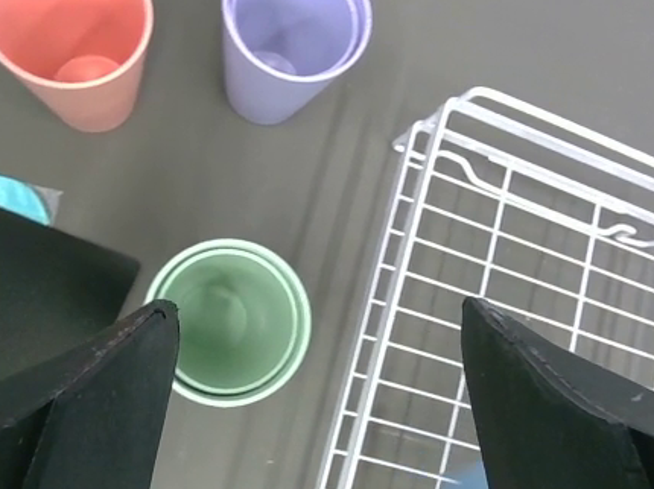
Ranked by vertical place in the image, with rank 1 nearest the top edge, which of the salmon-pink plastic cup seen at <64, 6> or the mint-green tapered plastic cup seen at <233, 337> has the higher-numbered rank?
the mint-green tapered plastic cup

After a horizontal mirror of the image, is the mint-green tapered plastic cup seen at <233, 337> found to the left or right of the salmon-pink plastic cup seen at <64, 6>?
left

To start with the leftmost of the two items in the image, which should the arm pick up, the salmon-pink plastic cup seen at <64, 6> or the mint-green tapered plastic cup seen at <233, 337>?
the salmon-pink plastic cup

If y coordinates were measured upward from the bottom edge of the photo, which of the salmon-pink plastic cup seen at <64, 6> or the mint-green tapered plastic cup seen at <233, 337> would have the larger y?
the salmon-pink plastic cup

